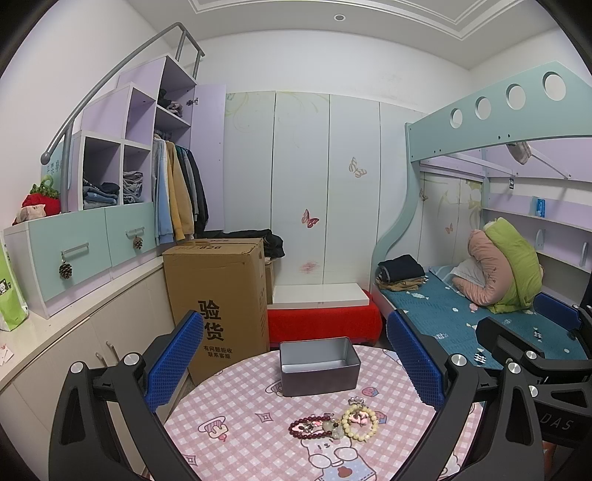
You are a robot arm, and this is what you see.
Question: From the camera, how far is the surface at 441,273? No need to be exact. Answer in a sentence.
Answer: The distance from the camera to the surface at 441,273 is 5 ft.

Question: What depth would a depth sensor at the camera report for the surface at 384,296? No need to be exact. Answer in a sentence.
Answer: The surface at 384,296 is at a depth of 5 ft.

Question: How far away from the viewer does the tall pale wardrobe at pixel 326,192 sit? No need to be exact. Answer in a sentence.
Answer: In this image, the depth of the tall pale wardrobe at pixel 326,192 is roughly 5 ft.

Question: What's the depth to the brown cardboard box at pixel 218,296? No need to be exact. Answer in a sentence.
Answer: The camera sees the brown cardboard box at pixel 218,296 at a depth of 3 ft.

